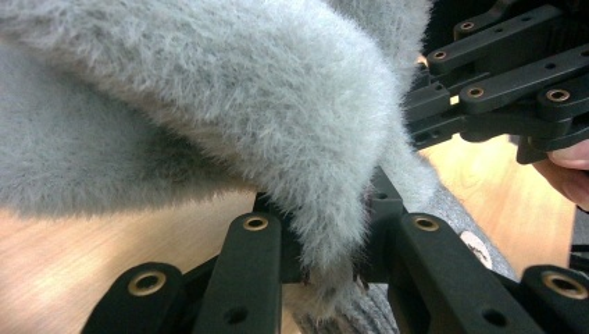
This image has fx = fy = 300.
Input: I'd like the distance from the camera to the point at [453, 142].
Output: 34.7 centimetres.
Input: Note to self: check how much farther the point at [517, 41] is from the camera than the point at [320, 256].
Output: 4.2 centimetres.
Input: What is the depth value of the point at [359, 233]?
Output: 8.0 centimetres.
Input: I'd like the distance from the camera to the point at [295, 38].
Output: 7.1 centimetres.
Input: How far away does the point at [291, 21] sit from the point where this was shot?
Output: 7.1 centimetres.
Input: The point at [295, 38] from the point at [291, 21], distance?
Output: 0.4 centimetres.
Input: Camera-to-point at [500, 41] range?
Output: 12.2 centimetres.
